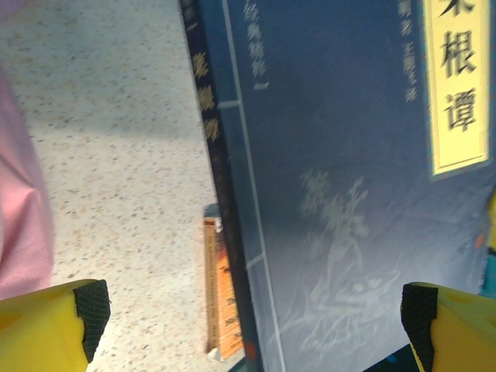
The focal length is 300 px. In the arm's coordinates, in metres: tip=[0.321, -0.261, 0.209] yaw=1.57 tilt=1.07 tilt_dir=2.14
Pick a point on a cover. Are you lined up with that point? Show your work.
Cover: at (349, 194)
Going straight down, the gripper lands at: (10, 239)
Offset right in the image ~ 0.034 m
Offset up in the image ~ 0.031 m
Image right, in the arm's axes = (cos(yaw), sin(yaw)) = (cos(1.57), sin(1.57)) = (0.001, 1.000)
Image up, in the arm's axes = (-sin(yaw), cos(yaw)) = (-1.000, 0.001)
Move = offset right * image right + offset up * image up = 0.034 * (0.001, 1.000) + 0.031 * (-1.000, 0.001) = (-0.031, 0.034) m
Target = tip + move = (0.321, -0.261) + (-0.031, 0.034) = (0.290, -0.227) m
Distance to move = sqrt((-0.031)**2 + 0.034**2) = 0.046 m
Lined up (within 0.02 m)? 0.046 >= 0.02, so no
